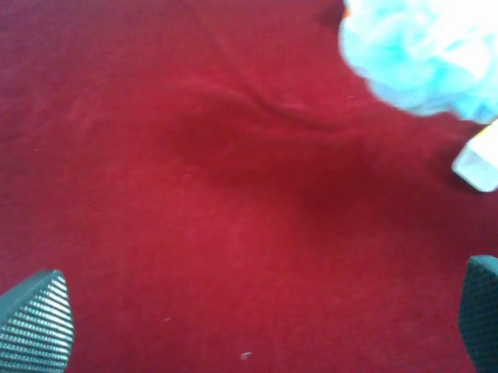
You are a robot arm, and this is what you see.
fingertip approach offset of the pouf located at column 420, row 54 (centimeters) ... 19.9
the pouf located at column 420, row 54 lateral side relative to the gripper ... right
